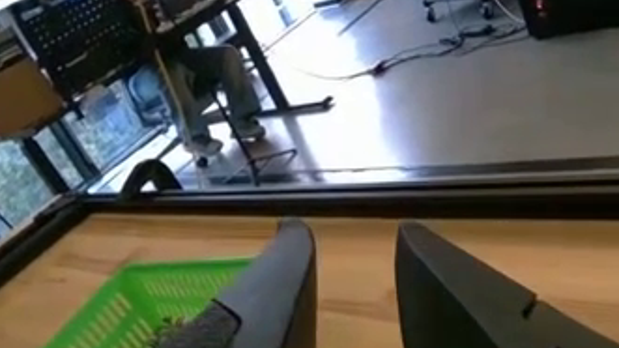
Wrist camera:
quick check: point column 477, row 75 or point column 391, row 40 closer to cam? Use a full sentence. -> Depth-wise, of point column 477, row 75 and point column 391, row 40, the nearer is point column 477, row 75.
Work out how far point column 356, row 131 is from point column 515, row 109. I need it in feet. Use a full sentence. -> The direct distance between point column 356, row 131 and point column 515, row 109 works out to 2.5 feet.
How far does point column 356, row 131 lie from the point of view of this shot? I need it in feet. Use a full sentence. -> The range from the camera to point column 356, row 131 is 9.5 feet.
